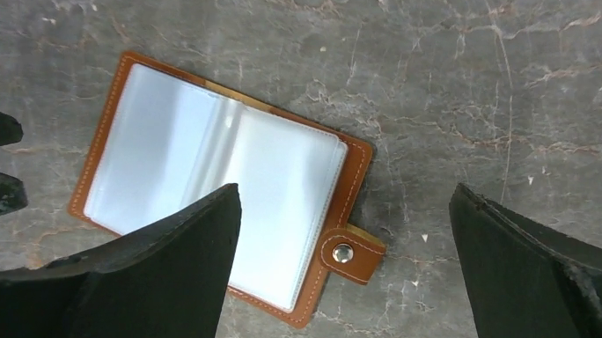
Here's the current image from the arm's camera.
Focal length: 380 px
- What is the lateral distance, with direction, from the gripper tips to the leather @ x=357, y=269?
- The lateral offset of the leather @ x=357, y=269 from the gripper fingertips is 0.6 centimeters to the right.
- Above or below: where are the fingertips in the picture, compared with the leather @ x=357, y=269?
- The fingertips appear above the leather @ x=357, y=269 in the picture.
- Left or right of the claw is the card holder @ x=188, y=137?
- To line up with the card holder @ x=188, y=137, the gripper must shift left.
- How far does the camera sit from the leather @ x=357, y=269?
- The leather @ x=357, y=269 appears at a camera distance of 17.9 centimeters.
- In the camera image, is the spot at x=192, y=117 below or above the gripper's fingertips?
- The spot at x=192, y=117 appears above the gripper's fingertips in the camera image.
